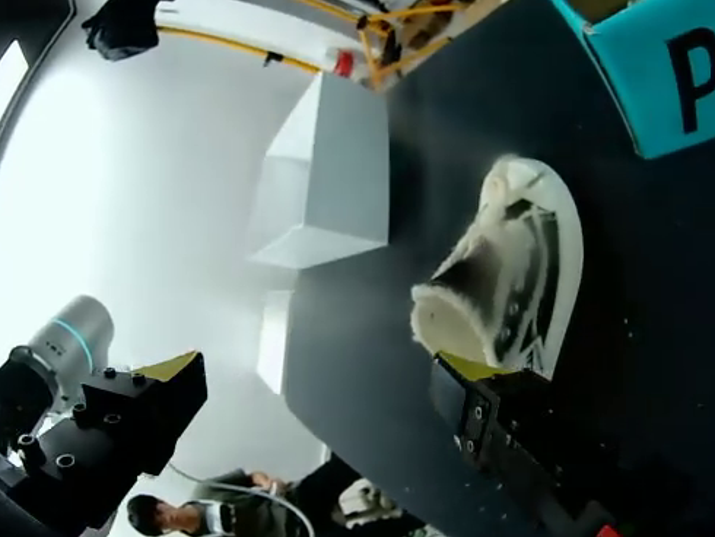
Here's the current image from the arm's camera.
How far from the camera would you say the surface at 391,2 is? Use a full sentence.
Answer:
In camera coordinates, the surface at 391,2 has a depth of 1659 mm.
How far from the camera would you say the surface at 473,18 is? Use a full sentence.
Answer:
In camera coordinates, the surface at 473,18 has a depth of 1082 mm.
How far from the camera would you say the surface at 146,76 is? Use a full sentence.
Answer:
In camera coordinates, the surface at 146,76 has a depth of 1259 mm.
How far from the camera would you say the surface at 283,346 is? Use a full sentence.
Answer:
In camera coordinates, the surface at 283,346 has a depth of 1237 mm.
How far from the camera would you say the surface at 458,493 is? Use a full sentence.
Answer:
In camera coordinates, the surface at 458,493 has a depth of 264 mm.
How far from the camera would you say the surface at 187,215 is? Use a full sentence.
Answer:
In camera coordinates, the surface at 187,215 has a depth of 1408 mm.
